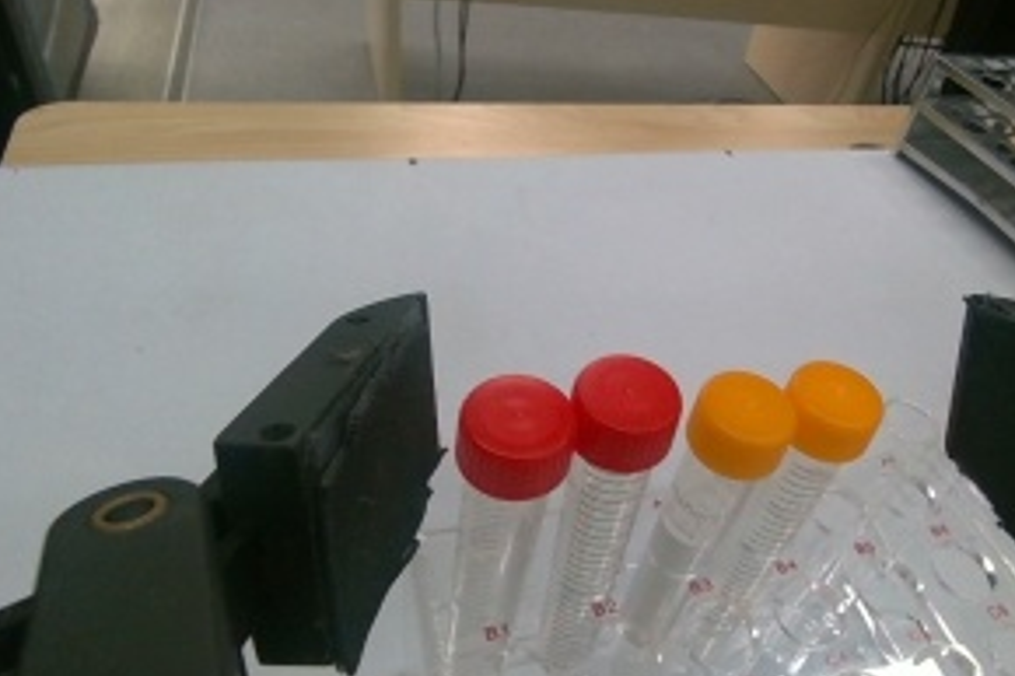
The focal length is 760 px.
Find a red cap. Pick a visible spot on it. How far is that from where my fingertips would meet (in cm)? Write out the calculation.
Where the fingertips would meet: pixel (683, 346), depth: about 11.2 cm
Red cap: pixel (628, 401), depth: about 13.9 cm
Forward = object depth - fingertip depth = 13.9 - 11.2 = 2.7 cm
Right of the fingertips: about -0.8 cm
Down from the fingertips: about 1.1 cm
Distance = sqrt(forward^2 + right^2 + down^2) = sqrt(2.7^2 + (-0.8)^2 + 1.1^2) = 3.0 cm
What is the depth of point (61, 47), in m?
1.408
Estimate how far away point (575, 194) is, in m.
0.421
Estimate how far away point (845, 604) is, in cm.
26.2
